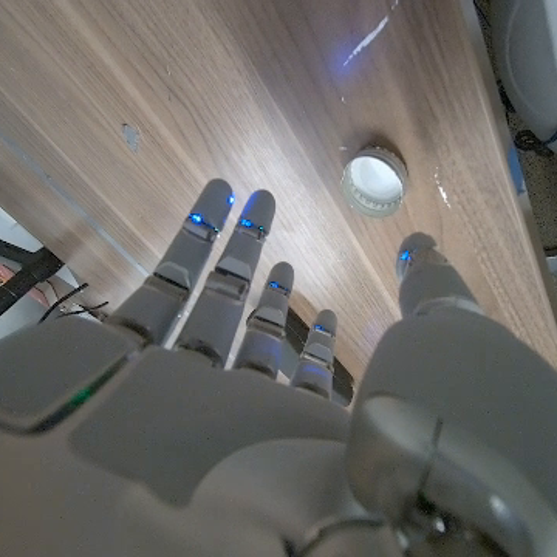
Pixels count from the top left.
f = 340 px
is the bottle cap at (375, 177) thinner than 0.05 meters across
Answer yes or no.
Yes
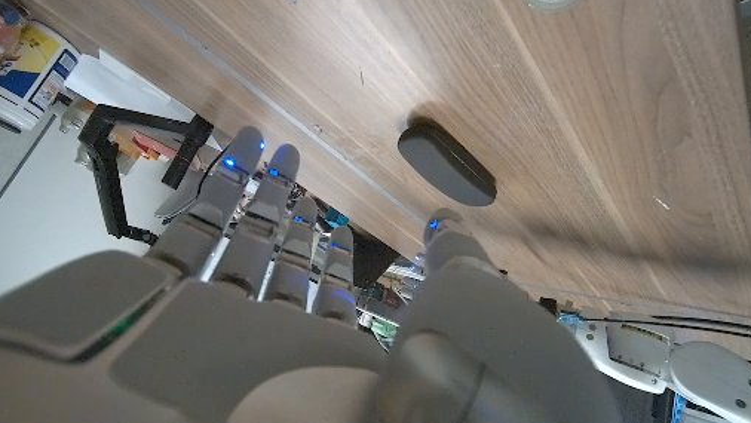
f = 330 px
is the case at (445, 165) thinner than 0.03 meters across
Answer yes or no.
No
